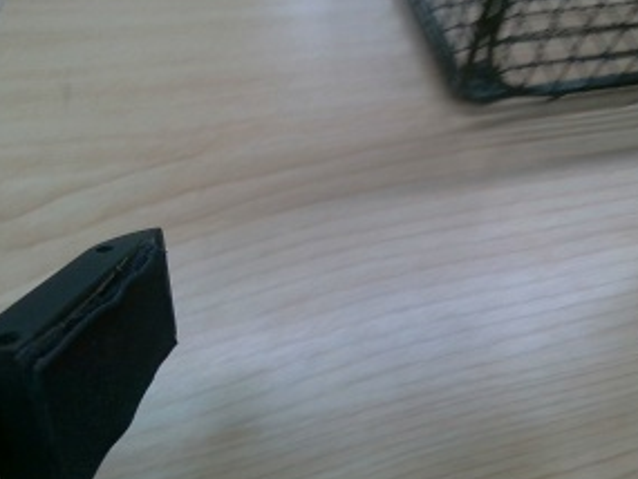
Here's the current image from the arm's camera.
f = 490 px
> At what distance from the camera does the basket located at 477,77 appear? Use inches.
Somewhere near 6.7 inches.
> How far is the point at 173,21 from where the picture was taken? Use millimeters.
It's 195 millimeters away.
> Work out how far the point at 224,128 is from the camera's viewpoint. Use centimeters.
Roughly 16.8 centimeters from the viewpoint.
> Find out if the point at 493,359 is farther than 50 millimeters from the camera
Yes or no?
yes
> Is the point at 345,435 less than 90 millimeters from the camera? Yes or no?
no
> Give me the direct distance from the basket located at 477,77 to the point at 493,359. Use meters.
Just about 0.101 meters.
